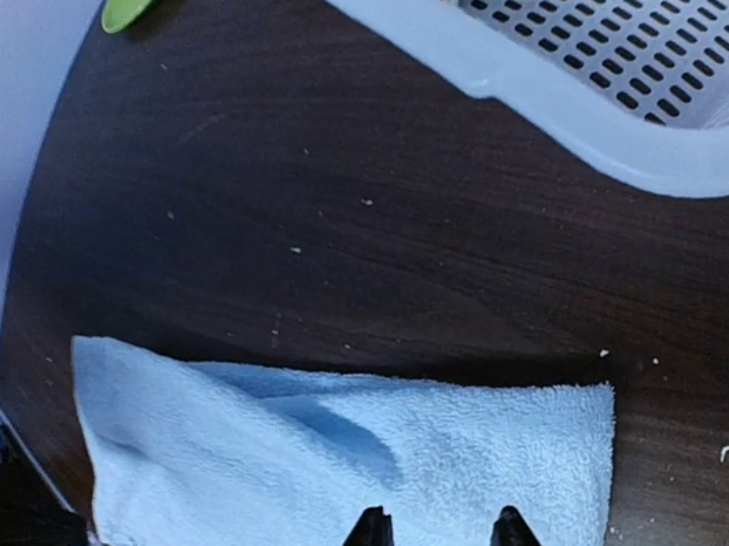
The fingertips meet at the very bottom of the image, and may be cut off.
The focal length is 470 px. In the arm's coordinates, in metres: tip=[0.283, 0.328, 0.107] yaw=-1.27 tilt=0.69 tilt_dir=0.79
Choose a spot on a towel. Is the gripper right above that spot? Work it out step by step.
Towel: pixel (239, 472)
Spot straight below the gripper: (521, 455)
Offset right in the image: about -0.143 m
Offset up in the image: about -0.020 m
Image right, in the arm's axes = (cos(yaw), sin(yaw)) = (cos(-1.27), sin(-1.27)) = (0.296, -0.955)
Image up, in the arm's axes = (-sin(yaw), cos(yaw)) = (0.955, 0.296)
Move = offset right * image right + offset up * image up = -0.143 * (0.296, -0.955) + (-0.020) * (0.955, 0.296) = (-0.061, 0.131) m
Target = tip + move = (0.283, 0.328) + (-0.061, 0.131) = (0.222, 0.459) m
Distance to move = sqrt((-0.061)^2 + 0.131^2) = 0.145 m
Lined up (within 0.02 m)? 0.145 >= 0.02, so no
